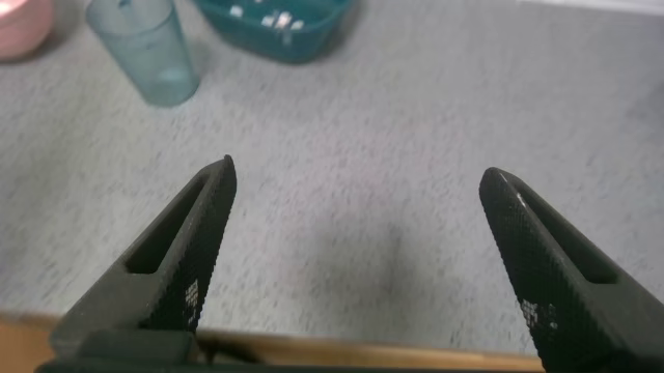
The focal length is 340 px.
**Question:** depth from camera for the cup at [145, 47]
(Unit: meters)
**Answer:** The distance from the camera to the cup at [145, 47] is 0.337 meters.

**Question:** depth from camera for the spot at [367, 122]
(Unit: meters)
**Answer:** The distance from the camera to the spot at [367, 122] is 0.421 meters.

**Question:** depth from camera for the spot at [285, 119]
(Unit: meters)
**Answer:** The distance from the camera to the spot at [285, 119] is 0.417 meters.

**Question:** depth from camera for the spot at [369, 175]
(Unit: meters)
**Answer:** The distance from the camera to the spot at [369, 175] is 0.387 meters.

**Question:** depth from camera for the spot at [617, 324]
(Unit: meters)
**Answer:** The distance from the camera to the spot at [617, 324] is 0.066 meters.

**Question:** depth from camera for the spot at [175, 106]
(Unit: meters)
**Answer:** The distance from the camera to the spot at [175, 106] is 0.417 meters.

